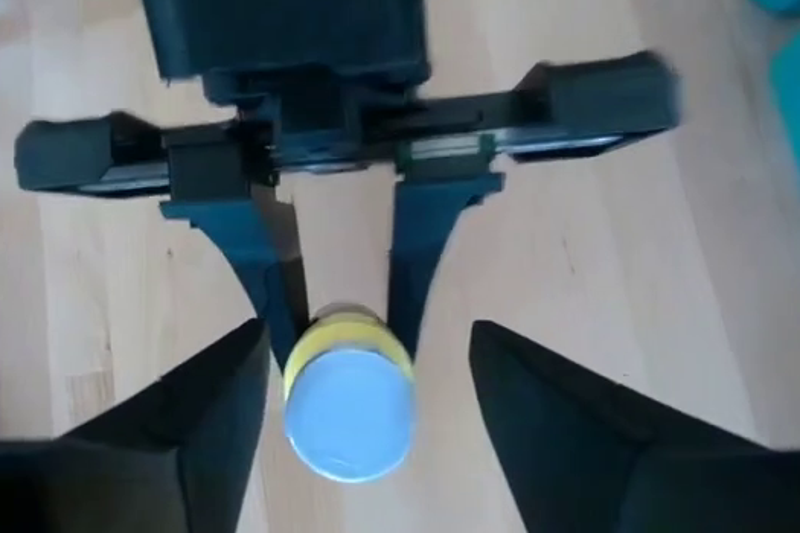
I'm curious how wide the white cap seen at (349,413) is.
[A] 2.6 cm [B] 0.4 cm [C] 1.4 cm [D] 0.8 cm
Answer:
A
